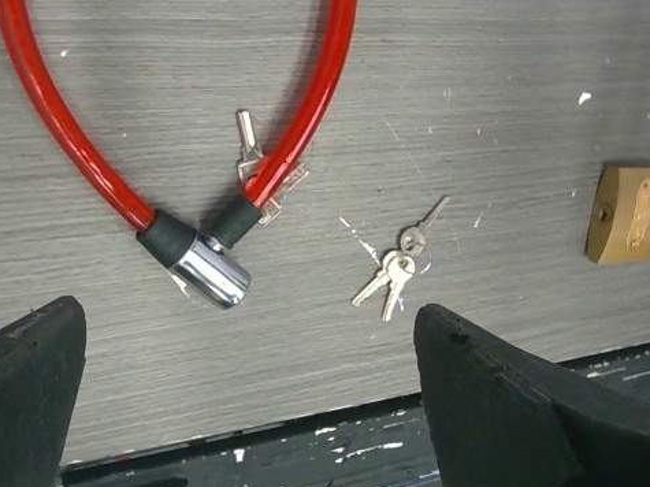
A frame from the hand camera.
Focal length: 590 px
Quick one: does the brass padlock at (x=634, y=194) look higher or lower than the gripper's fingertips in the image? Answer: higher
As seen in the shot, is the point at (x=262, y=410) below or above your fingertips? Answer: below
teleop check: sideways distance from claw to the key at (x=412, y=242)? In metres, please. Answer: right: 0.097 metres
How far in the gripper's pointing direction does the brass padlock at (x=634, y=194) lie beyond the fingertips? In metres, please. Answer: 0.187 metres
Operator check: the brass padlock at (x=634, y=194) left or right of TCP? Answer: right
